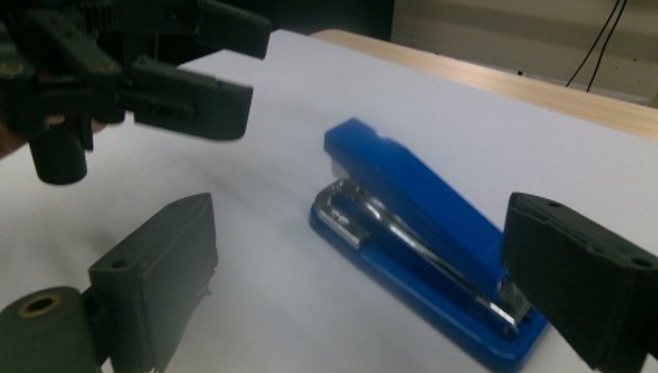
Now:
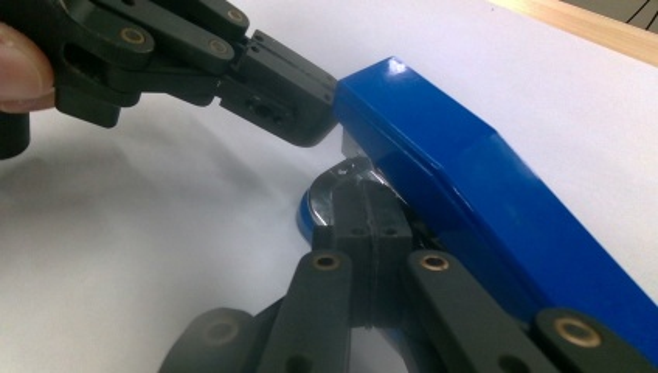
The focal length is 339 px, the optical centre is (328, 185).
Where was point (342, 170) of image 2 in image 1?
[334, 186]
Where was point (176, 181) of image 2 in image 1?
[231, 207]
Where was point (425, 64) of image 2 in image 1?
[390, 121]
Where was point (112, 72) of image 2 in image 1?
moved
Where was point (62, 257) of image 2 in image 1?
hidden
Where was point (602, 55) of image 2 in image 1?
[513, 102]
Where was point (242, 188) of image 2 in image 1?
[274, 207]
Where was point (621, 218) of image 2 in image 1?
hidden
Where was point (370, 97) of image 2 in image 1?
[344, 138]
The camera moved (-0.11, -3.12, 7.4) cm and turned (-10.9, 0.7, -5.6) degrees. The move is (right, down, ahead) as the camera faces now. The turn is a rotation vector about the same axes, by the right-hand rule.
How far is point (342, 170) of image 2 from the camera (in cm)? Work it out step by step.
In image 1: (334, 186)
Lens distortion: small
With the camera's turn undone = (334, 186) rotated by (10.9, -0.7, 5.6) degrees = (333, 121)
Shift in y = 121 − 170 = -49 px
Pixels from centre = 121 − 185 = -64 px
Depth = (focal length × move down − pixels from centre × move ahead) / shift = (339 × (-3.12) − (-64) × 7.4) / (-49) = (-1057.68 − (-473.6)) / (-49) = -584.08 / (-49) = 11.9 cm
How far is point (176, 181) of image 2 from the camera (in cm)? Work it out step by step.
In image 1: (231, 207)
Lens distortion: small
With the camera's turn undone = (231, 207) rotated by (10.9, -0.7, 5.6) degrees = (227, 132)
Shift in x = 227 − 176 = 51 px
Pixels from centre = 227 − 328 = -101 px
Depth = (focal length × move right − pixels from centre × move ahead) / shift = (339 × (-0.11) − (-101) × 7.4) / 51 = (-37.29 − (-747.4)) / 51 = 710.11 / 51 = 13.9 cm
